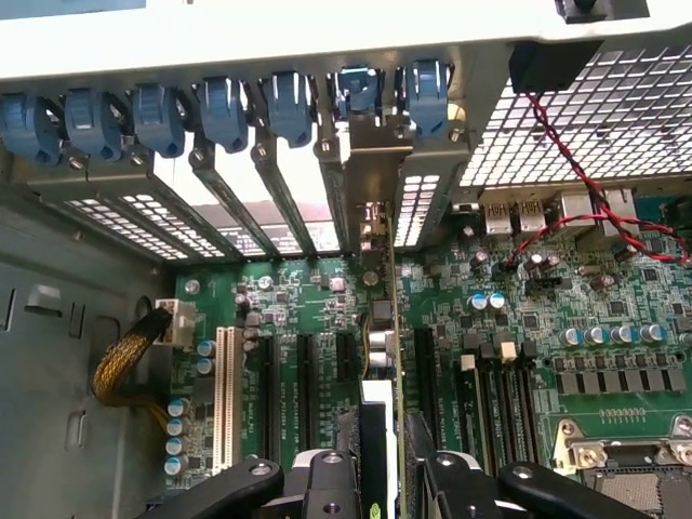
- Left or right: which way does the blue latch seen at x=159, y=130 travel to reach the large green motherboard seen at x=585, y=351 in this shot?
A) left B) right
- B
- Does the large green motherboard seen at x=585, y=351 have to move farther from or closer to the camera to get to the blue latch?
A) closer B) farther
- A
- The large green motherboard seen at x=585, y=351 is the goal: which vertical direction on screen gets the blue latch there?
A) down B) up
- A
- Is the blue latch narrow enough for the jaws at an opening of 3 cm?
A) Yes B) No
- A
